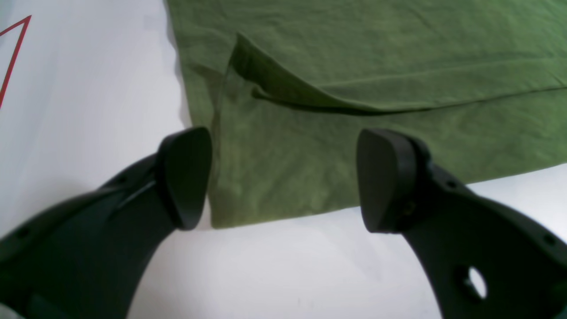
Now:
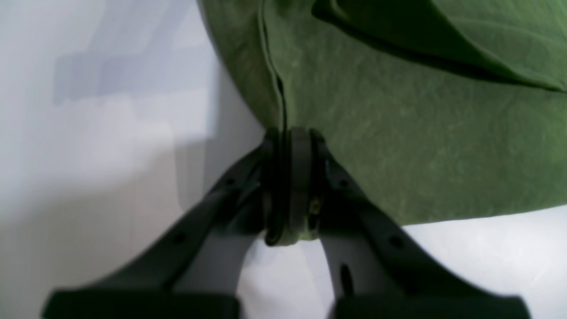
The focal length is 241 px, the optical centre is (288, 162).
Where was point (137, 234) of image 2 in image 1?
[185, 246]
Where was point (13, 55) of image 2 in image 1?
[116, 161]
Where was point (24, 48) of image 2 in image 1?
[120, 157]
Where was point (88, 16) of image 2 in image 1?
[150, 133]
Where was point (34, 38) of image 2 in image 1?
[125, 150]
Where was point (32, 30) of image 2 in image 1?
[123, 146]
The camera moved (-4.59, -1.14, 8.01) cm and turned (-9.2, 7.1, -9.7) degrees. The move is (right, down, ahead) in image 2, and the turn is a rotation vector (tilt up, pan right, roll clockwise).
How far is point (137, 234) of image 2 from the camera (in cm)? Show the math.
In image 1: (185, 246)
Lens distortion: small
Without the rotation = (185, 246) rotated by (9.2, -7.1, 9.7) degrees = (142, 187)
Disparity in y = 187 - 234 = -47 px
Pixels from centre = 187 - 162 = 25 px
Depth = (focal length * move down - pixels from centre * move ahead) / disparity = (241 * (-1.14) - 25 * 8.01) / (-47) = (-274.74 - 200.25) / (-47) = -474.99 / (-47) = 10.1 cm
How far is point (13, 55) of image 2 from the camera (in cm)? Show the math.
In image 1: (116, 161)
Lens distortion: too large to triangulate
Estimated depth ~ 10.8 cm
